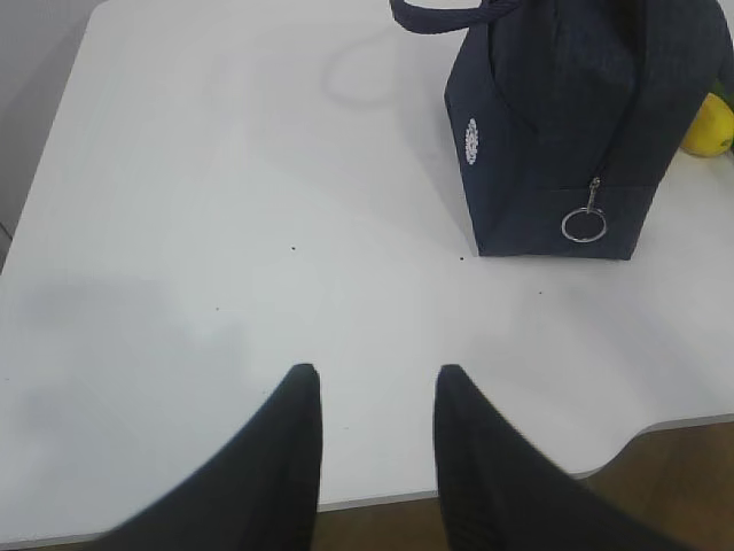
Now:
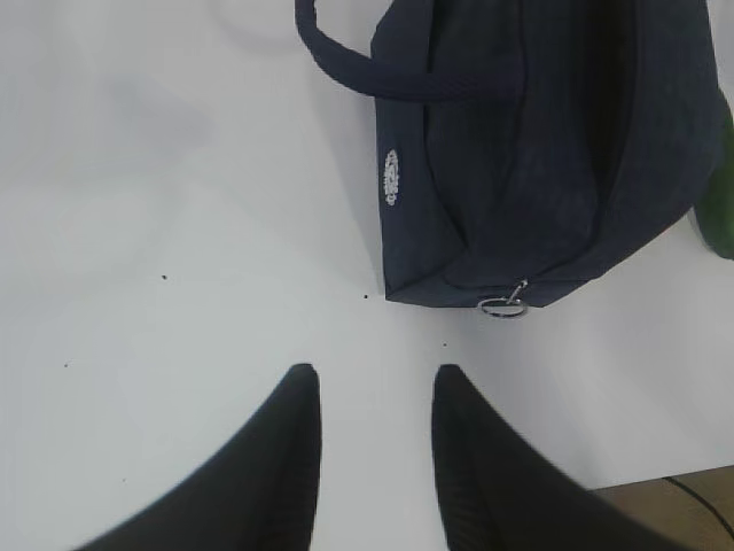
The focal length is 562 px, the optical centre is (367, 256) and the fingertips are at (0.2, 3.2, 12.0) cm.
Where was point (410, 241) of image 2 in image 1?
[493, 173]
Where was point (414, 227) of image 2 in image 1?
[495, 157]
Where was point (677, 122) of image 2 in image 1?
out of view
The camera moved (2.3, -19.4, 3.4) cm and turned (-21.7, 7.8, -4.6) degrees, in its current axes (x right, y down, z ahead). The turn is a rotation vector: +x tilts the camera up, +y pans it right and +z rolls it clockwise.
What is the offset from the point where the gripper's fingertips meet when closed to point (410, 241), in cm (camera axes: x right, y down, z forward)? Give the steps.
In image 1: (493, 173)
Lens distortion: small
Corrected for the turn = (493, 173) rotated by (21.7, -7.8, 4.6) degrees = (442, -55)
Shift in y = -55 - 241 = -296 px
Pixels from centre = -55 - 256 = -311 px
Depth = (focal length * move down - pixels from centre * move ahead) / shift = (562 * (-19.4) - (-311) * 3.4) / (-296) = (-10902.8 - (-1057.4)) / (-296) = -9845.4 / (-296) = 33.3 cm
Right of the camera = (x - centre x) * depth / focal length = (410 - 367) * 33.3 / 562 = 2.5 cm
Down from the camera = (y - centre y) * depth / focal length = (241 - 256) * 33.3 / 562 = -0.9 cm
Offset = (right, down, depth) - fingertips = (2.5, -0.9, 33.3) - (0.2, 3.2, 12.0) = (2.3, -4.1, 21.3) cm
Between the fingers? no
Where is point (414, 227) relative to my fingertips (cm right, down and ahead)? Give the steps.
In image 1: (495, 157)
Lens distortion: small
Corrected for the turn = (495, 157) rotated by (21.7, -7.8, 4.6) degrees = (446, -75)
Shift in y = -75 - 227 = -302 px
Pixels from centre = -75 - 256 = -331 px
Depth = (focal length * move down - pixels from centre * move ahead) / shift = (562 * (-19.4) - (-331) * 3.4) / (-302) = (-10902.8 - (-1125.4)) / (-302) = -9777.4 / (-302) = 32.4 cm
Right of the camera = (x - centre x) * depth / focal length = (414 - 367) * 32.4 / 562 = 2.7 cm
Down from the camera = (y - centre y) * depth / focal length = (227 - 256) * 32.4 / 562 = -1.7 cm
Offset = (right, down, depth) - fingertips = (2.7, -1.7, 32.4) - (0.2, 3.2, 12.0) = (2.5, -4.9, 20.4) cm
Between the fingers? no
